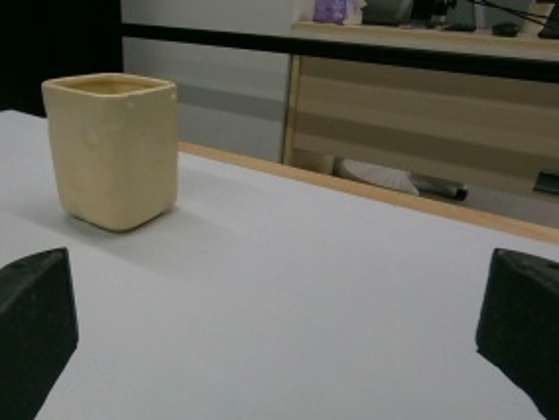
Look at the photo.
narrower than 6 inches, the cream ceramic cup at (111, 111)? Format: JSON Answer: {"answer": true}
